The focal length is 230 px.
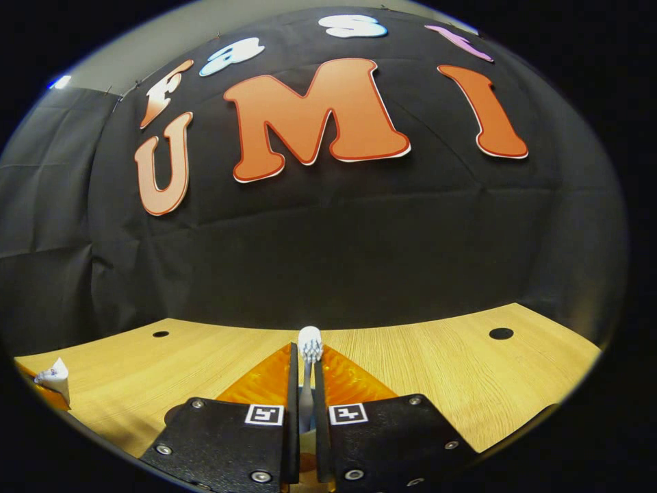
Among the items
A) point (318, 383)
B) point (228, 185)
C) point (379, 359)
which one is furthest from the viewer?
point (228, 185)

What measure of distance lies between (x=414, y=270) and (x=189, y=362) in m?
0.502

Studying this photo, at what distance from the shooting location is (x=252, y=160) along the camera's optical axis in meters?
0.406

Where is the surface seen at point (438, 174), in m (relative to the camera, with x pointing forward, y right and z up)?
(0.358, 0.211, 0.152)

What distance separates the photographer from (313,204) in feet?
1.356

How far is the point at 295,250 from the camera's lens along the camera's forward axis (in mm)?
442

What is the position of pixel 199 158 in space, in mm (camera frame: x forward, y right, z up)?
(424, -302, 248)

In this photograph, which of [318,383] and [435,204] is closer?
[318,383]

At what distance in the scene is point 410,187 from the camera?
374mm

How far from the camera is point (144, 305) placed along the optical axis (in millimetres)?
528

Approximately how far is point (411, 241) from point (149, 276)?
77.1cm

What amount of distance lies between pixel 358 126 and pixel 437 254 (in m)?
0.313

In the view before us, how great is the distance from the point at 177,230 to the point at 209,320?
0.308 metres

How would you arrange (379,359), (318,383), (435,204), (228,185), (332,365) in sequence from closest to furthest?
1. (318,383)
2. (332,365)
3. (379,359)
4. (435,204)
5. (228,185)

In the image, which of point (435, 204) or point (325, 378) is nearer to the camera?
point (325, 378)

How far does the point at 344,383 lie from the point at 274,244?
388 millimetres

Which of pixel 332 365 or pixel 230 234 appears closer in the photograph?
pixel 332 365

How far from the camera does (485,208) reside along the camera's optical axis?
352mm

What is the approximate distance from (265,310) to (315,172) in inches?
14.58

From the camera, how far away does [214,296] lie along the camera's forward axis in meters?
0.507

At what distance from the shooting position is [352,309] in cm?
45.2

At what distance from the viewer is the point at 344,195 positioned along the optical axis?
399 mm

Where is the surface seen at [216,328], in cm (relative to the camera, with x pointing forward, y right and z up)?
(50.9, -30.2, -25.7)
